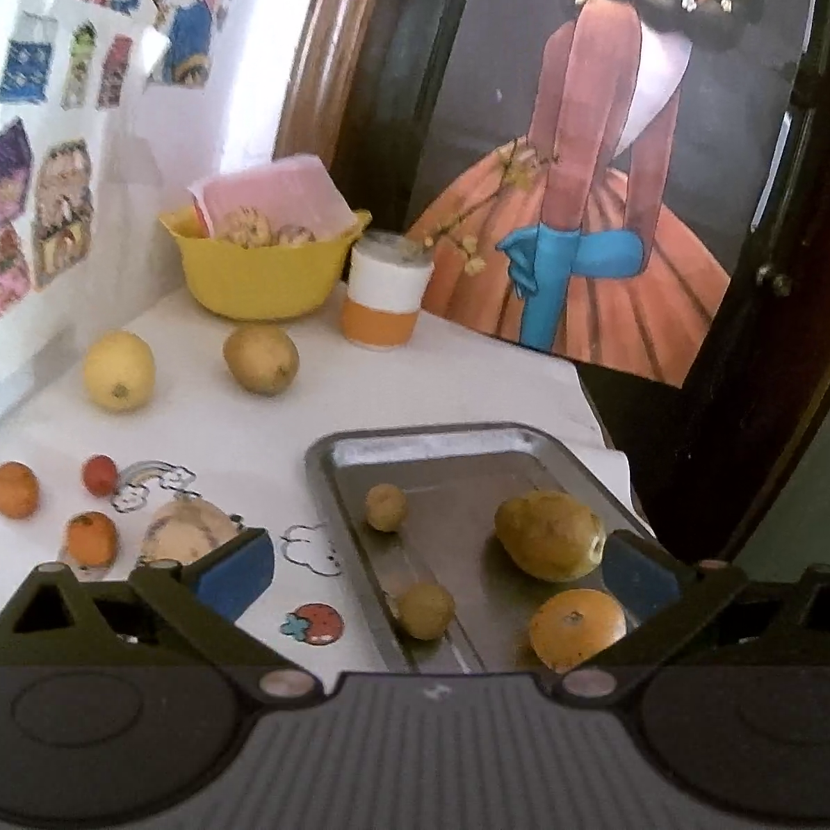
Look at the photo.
1. Sweeping a vertical line from the image's left edge toward its right, would it reach the orange-and-white cup before the lemon? Format: JSON
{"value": "no"}
2. If you reflected this image in a mirror held along its side edge, would the reflection show the orange-and-white cup to the left or right of the red fruit at <101, 476>? Format: JSON
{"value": "left"}
3. Someone says the pale round fruit at <191, 532> is nearer to the camera than the orange-and-white cup. Are they right? Format: JSON
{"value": "yes"}
4. Suppose the image is rotated 180 degrees. Which of the lemon or the pale round fruit at <191, 532> would end up nearer the top edge? Format: JSON
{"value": "the pale round fruit"}
5. When the lemon is dragged toward the photo's centre, which side of it trails, left or right? Format: JSON
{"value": "left"}
6. A speaker who always confuses left and right asks for 'the left one' of the red fruit at <101, 476> and the greenish pear in this picture. Which do they actually want, the red fruit at <101, 476> or the greenish pear? Format: JSON
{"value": "the greenish pear"}
